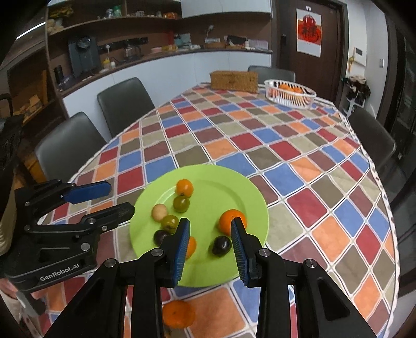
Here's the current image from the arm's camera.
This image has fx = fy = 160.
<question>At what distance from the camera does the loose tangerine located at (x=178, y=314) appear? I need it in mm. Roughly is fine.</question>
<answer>Approx. 130 millimeters</answer>
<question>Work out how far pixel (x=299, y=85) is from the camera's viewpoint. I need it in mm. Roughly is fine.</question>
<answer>Approx. 646 millimeters</answer>
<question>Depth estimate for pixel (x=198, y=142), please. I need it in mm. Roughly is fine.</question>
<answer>Approx. 407 millimeters</answer>
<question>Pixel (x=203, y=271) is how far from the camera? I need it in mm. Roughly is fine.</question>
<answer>Approx. 181 millimeters</answer>
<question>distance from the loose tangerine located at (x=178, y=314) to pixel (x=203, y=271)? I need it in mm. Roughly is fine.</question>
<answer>Approx. 66 millimeters</answer>
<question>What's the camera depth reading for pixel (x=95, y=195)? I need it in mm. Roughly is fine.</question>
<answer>Approx. 146 millimeters</answer>
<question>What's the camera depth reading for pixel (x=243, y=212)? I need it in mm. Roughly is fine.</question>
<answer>Approx. 248 millimeters</answer>
